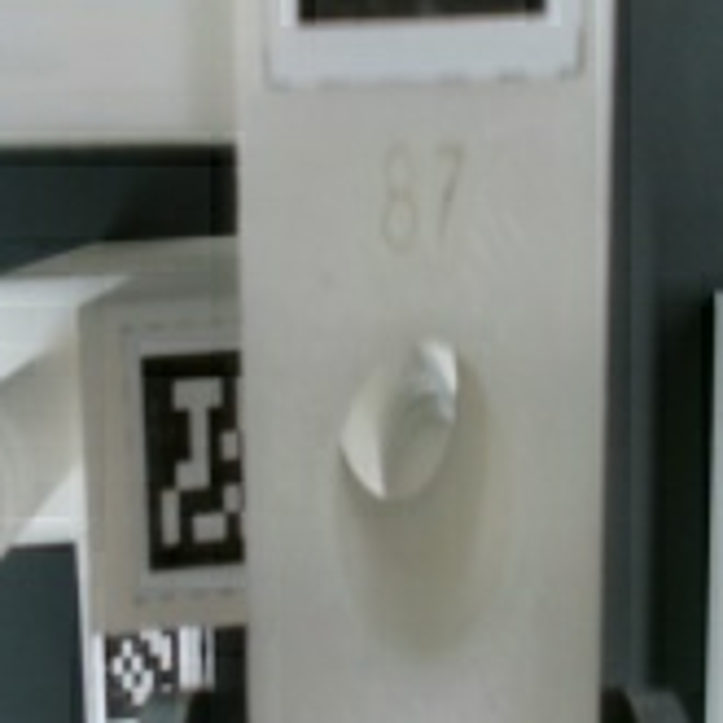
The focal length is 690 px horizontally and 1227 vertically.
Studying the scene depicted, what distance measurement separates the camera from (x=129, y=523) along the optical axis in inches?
4.43

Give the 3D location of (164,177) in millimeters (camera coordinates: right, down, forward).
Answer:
(-59, -31, 206)

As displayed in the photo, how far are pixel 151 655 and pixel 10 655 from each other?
6.0cm

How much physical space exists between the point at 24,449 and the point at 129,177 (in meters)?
0.099

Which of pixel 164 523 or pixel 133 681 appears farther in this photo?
pixel 133 681

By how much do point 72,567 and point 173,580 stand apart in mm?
119

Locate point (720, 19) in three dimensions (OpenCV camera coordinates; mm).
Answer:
(107, -57, 208)

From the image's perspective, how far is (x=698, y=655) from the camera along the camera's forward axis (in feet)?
0.736

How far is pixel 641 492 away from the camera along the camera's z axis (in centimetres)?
21.9

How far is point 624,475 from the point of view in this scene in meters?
0.218

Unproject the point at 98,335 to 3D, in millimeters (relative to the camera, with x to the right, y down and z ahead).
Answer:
(-42, -2, 111)

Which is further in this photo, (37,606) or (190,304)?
(37,606)

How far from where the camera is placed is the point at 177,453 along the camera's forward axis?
0.112m

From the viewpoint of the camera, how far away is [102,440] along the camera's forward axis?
11.2cm

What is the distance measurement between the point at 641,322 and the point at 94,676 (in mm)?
171

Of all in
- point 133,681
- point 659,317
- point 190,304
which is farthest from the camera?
point 659,317

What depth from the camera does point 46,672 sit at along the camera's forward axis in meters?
0.218

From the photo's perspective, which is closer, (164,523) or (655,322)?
(164,523)

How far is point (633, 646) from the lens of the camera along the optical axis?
0.731 feet

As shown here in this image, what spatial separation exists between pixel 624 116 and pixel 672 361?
4.6 cm

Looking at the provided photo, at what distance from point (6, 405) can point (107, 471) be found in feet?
0.064

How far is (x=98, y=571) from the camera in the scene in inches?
4.45

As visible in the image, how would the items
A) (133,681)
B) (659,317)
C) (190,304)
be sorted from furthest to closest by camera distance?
(659,317), (133,681), (190,304)
